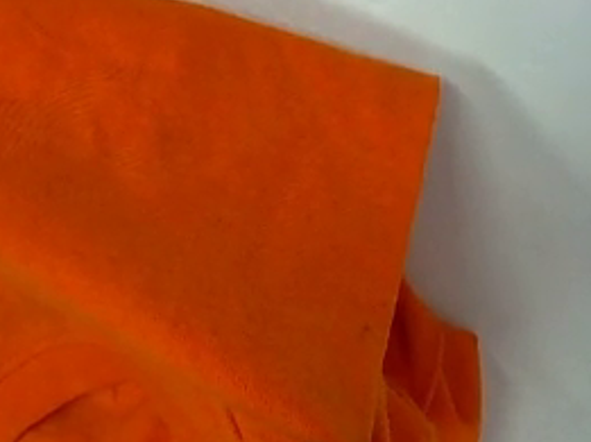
[request] Camera-to-spot at (211, 198) range?
[reply] about 20.5cm
[request] Can you tell me whether the spot at (44, 103) or the spot at (517, 363) is closer to the camera?
[reply] the spot at (44, 103)
[request] How far from the camera would you say the spot at (93, 404) is?
[reply] about 25.8cm
[request] Not the pixel distance, the real one: how far is the spot at (44, 103) from the spot at (555, 397)?
[reply] about 15.8cm
[request] Range to the spot at (19, 146)?
[reply] about 20.8cm
[request] Can you tell how far the spot at (555, 397) is from the camera?
[reply] about 25.0cm
[request] does the spot at (100, 259) sit further than 10cm away from the lens
Yes or no?
[reply] yes
[request] Give me the direct distance from the spot at (93, 404) to the spot at (517, 363).
[reply] about 12.3cm
